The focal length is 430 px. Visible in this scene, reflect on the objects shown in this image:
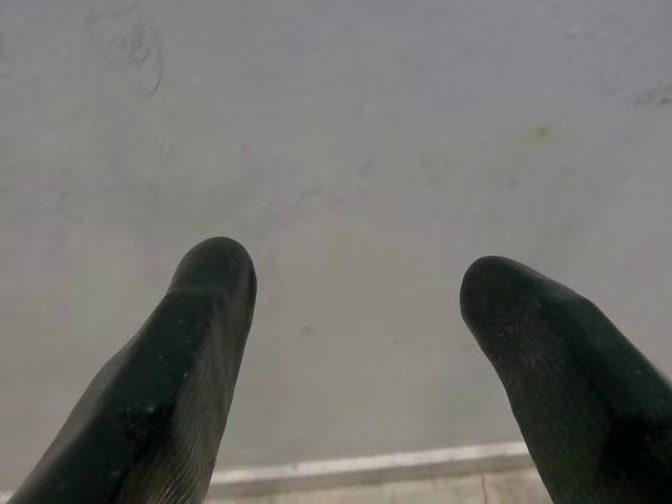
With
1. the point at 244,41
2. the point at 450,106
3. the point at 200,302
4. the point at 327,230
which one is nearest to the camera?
the point at 200,302

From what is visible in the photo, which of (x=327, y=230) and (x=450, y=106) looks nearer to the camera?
(x=450, y=106)

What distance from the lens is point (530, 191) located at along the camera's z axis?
313 millimetres

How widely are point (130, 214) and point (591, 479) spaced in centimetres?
29.6

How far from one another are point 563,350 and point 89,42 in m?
0.252

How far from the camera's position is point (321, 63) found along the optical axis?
0.772 ft

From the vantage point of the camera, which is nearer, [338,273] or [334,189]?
[334,189]

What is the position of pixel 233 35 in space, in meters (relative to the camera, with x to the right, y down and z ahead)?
(-0.055, -0.113, 0.220)

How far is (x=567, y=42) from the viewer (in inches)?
9.46

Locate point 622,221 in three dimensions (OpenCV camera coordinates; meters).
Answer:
(0.229, -0.026, 0.343)

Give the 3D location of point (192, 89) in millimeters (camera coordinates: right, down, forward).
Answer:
(-82, -91, 237)

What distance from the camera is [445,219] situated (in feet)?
1.066

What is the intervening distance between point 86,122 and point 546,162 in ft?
0.970

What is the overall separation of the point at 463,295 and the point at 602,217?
0.294 metres

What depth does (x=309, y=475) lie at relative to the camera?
67.9 cm

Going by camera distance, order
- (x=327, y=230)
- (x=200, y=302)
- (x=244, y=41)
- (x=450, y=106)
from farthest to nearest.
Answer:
1. (x=327, y=230)
2. (x=450, y=106)
3. (x=244, y=41)
4. (x=200, y=302)

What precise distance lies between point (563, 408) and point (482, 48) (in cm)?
22.4

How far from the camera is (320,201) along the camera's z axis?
30.1 centimetres

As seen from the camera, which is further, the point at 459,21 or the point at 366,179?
the point at 366,179

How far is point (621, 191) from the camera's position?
1.056ft

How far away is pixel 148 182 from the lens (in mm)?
274

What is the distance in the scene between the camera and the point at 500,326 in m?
0.090

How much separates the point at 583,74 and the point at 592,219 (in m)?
0.130
